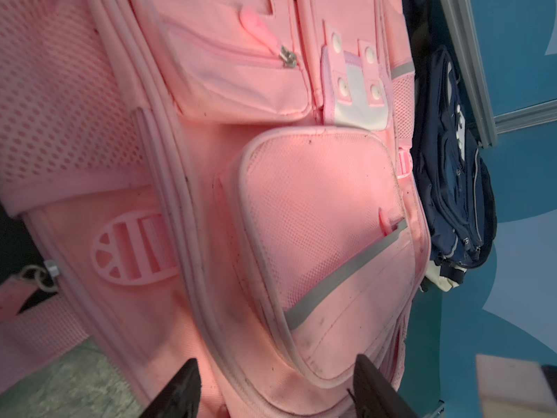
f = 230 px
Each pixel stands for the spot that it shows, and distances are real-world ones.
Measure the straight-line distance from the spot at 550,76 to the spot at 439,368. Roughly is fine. 0.64 meters
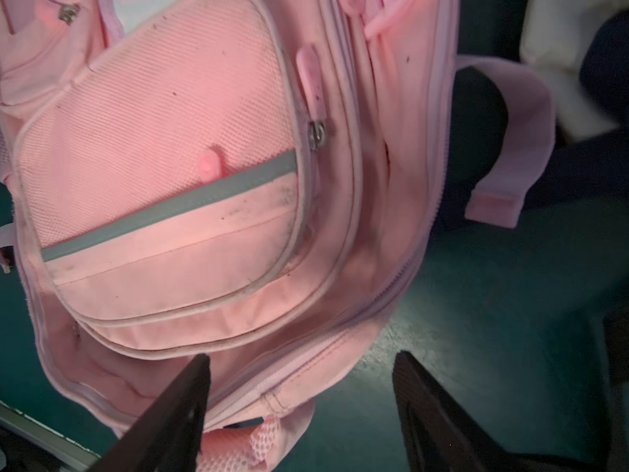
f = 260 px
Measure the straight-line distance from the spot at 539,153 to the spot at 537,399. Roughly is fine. 0.13 meters
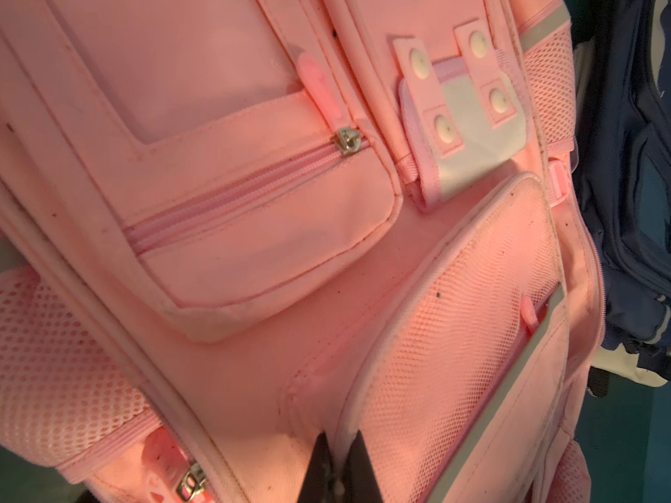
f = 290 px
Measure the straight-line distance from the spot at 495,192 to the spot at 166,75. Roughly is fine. 0.15 meters
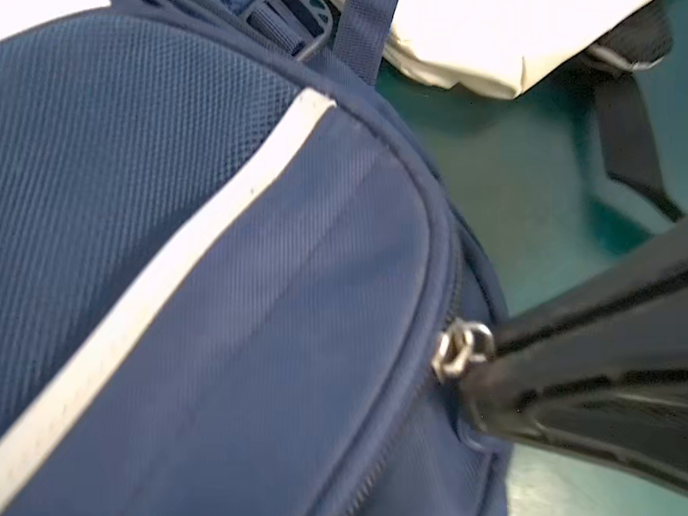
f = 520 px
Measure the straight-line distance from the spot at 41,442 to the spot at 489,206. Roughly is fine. 0.19 meters
